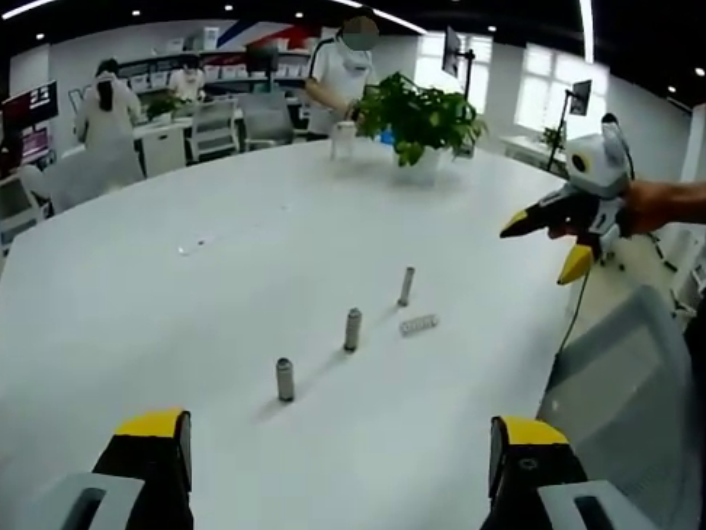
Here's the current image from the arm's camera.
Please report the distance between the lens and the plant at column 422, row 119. 75.9 cm.
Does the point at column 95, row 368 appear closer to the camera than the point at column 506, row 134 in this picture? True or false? True.
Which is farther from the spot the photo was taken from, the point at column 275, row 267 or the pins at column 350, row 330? The point at column 275, row 267.
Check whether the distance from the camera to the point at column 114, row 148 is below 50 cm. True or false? False.
